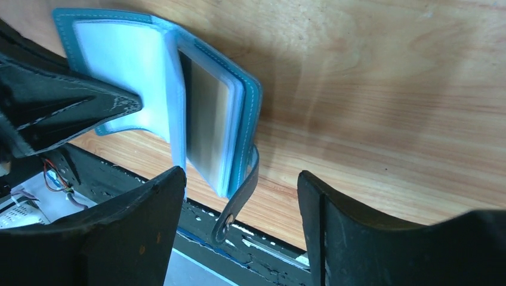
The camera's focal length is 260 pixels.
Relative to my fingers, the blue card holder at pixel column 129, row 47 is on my left.
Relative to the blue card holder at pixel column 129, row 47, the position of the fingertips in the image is lower.
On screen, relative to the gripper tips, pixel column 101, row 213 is lower.
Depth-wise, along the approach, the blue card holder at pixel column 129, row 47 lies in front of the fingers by 7.8cm.
